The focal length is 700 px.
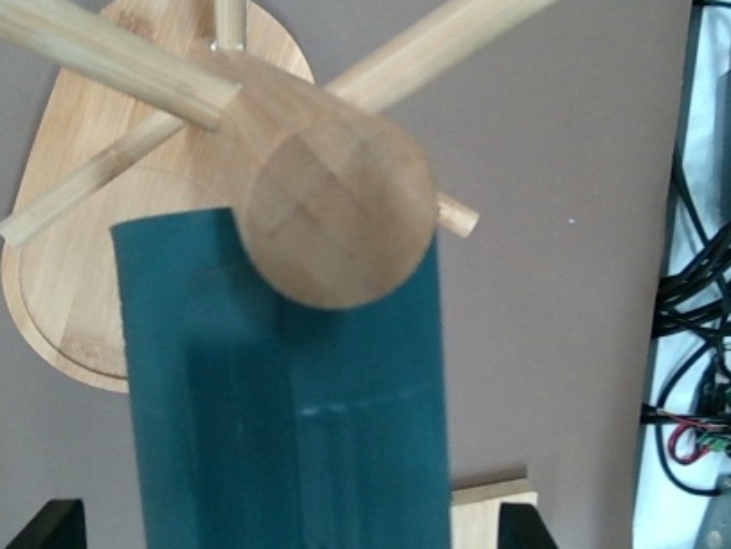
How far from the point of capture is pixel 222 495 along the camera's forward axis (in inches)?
4.83

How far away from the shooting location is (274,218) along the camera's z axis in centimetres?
8.1

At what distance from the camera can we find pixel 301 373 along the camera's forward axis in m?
0.122

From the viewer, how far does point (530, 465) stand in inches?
19.37

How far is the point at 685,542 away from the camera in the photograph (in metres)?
0.575

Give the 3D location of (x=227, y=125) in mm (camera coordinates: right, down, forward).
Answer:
(-22, -24, 113)

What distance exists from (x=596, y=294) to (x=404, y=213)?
1.316 feet

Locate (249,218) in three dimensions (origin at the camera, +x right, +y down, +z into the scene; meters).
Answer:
(-0.014, -0.006, 0.081)

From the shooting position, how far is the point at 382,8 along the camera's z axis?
359 millimetres

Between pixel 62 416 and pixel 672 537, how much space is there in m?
0.476

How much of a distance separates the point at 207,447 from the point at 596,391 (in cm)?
41.1

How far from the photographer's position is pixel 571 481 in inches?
19.98

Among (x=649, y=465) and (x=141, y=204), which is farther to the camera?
(x=649, y=465)

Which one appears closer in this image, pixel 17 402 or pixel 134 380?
pixel 134 380

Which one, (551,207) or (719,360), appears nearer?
(551,207)

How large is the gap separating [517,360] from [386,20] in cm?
22.9

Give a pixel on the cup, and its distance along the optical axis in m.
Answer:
[283,454], 0.122 m

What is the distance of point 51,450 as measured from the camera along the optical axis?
39.4 cm
